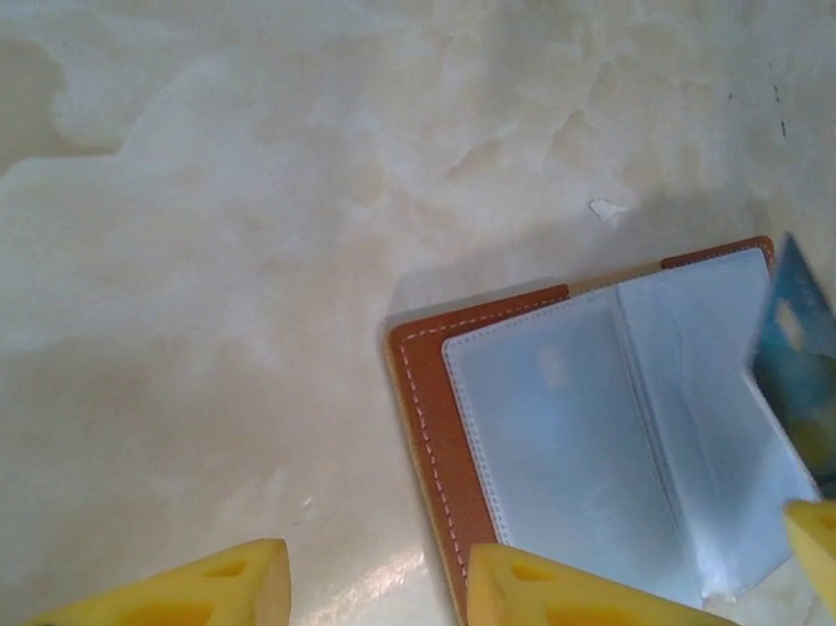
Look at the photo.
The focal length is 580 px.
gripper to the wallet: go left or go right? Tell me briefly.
That's right.
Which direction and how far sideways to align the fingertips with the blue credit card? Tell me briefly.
Around 0.099 m right.
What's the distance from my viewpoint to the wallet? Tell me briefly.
0.153 m, roughly.
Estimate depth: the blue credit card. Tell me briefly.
I'd say 0.135 m.
